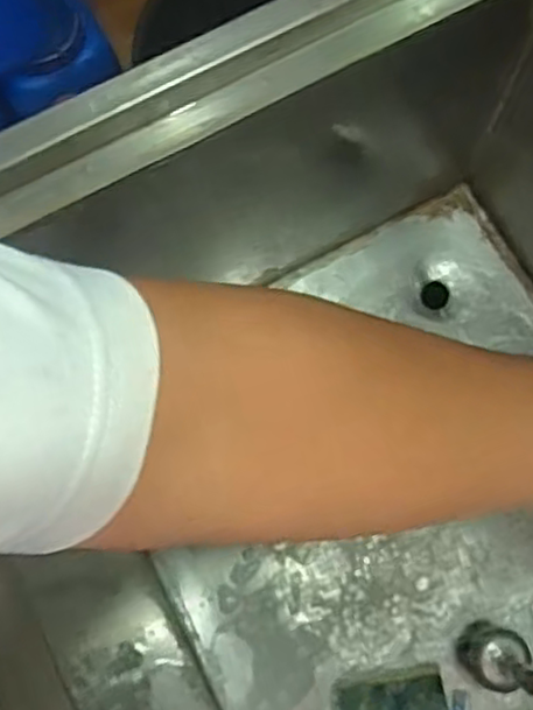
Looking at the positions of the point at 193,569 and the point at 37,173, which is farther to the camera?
the point at 193,569

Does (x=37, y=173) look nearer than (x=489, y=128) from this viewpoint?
Yes

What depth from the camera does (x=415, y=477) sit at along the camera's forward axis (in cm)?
28.4

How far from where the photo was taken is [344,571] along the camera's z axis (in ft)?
2.693

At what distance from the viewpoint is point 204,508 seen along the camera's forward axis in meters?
0.274

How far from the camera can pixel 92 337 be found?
9.21 inches

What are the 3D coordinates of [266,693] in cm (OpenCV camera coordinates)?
(0.2, 32.5, 79.5)

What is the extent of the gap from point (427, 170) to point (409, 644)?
1.701 feet

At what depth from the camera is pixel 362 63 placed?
527mm

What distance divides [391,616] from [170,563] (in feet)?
0.752

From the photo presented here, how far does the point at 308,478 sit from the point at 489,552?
604mm

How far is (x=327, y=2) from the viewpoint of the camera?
0.497 metres

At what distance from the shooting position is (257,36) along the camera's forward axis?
49.2 centimetres

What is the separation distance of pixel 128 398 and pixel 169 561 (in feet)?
2.038

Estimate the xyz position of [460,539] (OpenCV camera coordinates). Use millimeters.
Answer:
(201, 187, 821)

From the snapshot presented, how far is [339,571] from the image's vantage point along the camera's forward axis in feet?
2.693

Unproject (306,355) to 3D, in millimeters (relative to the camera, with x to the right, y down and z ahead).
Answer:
(14, -1, 271)

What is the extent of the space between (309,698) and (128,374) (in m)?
0.648

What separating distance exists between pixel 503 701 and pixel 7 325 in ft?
2.375

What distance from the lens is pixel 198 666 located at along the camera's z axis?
0.801 metres
